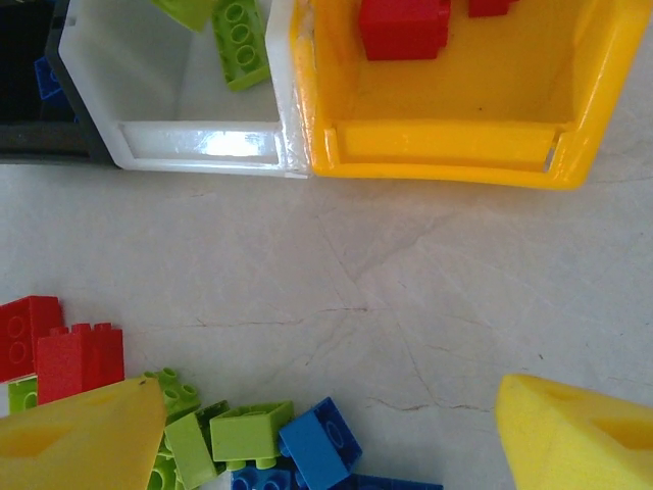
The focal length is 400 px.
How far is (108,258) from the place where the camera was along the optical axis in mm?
263

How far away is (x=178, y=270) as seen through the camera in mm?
247

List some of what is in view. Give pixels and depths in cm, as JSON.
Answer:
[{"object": "orange bin", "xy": [449, 143], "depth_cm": 17.3}, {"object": "tabletop", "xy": [409, 286], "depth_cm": 20.7}]

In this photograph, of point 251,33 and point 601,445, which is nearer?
point 601,445

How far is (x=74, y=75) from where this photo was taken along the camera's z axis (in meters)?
0.199

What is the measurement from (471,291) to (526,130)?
0.259 ft

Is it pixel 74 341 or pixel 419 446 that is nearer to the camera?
pixel 419 446

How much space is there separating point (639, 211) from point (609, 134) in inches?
1.57

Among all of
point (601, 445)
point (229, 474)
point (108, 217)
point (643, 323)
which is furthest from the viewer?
point (108, 217)

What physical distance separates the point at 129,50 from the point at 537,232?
0.757ft

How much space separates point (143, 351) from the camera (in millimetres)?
244

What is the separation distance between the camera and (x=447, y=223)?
20.6 centimetres

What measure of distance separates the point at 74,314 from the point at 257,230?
0.140 m

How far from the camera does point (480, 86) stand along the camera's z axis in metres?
0.210

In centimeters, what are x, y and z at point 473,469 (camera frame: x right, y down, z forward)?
(7.1, 10.4, 18.5)

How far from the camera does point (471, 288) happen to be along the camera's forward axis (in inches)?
7.80

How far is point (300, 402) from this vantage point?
21.3cm

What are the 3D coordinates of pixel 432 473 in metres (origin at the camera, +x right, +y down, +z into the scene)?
(0.053, 0.108, 0.190)
